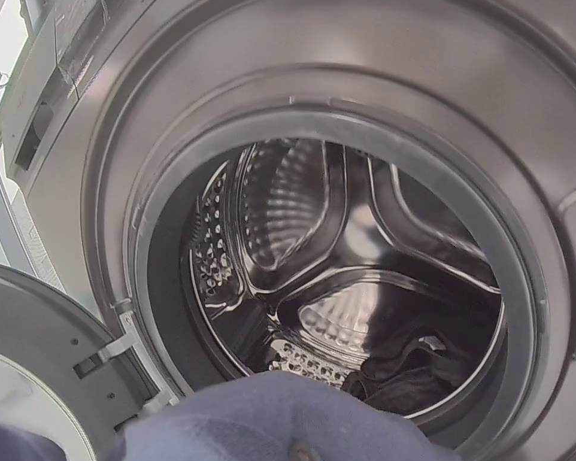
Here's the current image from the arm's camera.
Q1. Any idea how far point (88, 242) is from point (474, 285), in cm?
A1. about 49.8cm

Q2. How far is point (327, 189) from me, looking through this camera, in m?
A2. about 0.464m

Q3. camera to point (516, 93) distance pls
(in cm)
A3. about 12.0cm

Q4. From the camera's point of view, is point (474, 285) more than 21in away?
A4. nope

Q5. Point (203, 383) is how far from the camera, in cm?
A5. about 29.6cm

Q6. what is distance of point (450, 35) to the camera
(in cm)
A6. about 12.5cm

